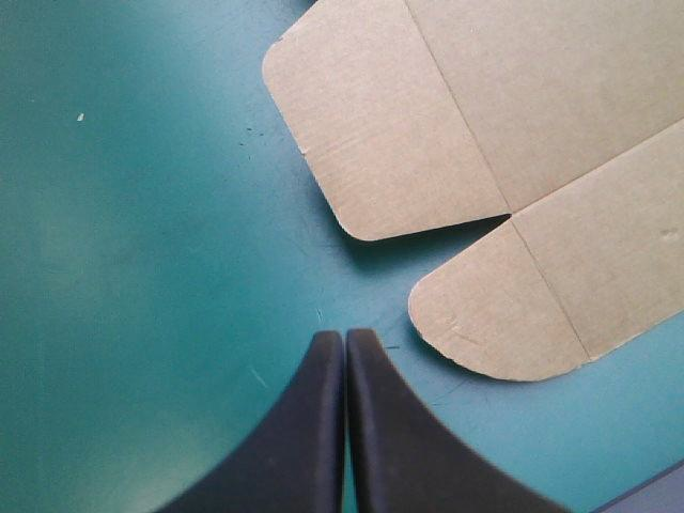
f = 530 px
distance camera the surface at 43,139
Depth: 15.7 inches.
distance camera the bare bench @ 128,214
Depth: 14.8 inches.
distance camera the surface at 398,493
Depth: 2.4 inches.
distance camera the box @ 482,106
Depth: 11.9 inches.
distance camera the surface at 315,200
Depth: 14.4 inches.
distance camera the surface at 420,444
Depth: 2.9 inches.
